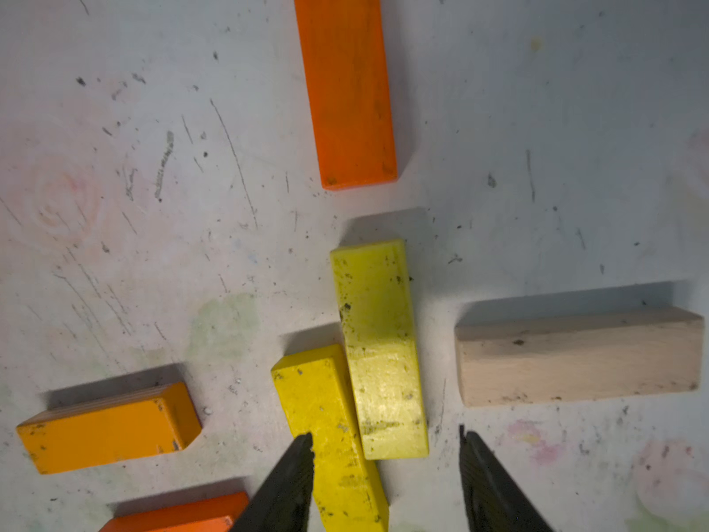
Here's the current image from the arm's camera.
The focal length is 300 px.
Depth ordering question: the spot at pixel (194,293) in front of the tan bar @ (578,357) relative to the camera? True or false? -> false
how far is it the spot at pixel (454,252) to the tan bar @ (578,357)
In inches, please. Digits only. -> 2.4
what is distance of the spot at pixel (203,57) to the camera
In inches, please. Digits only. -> 5.1
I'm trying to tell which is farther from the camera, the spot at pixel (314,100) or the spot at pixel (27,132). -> spot at pixel (27,132)
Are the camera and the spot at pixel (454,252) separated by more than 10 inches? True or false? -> false
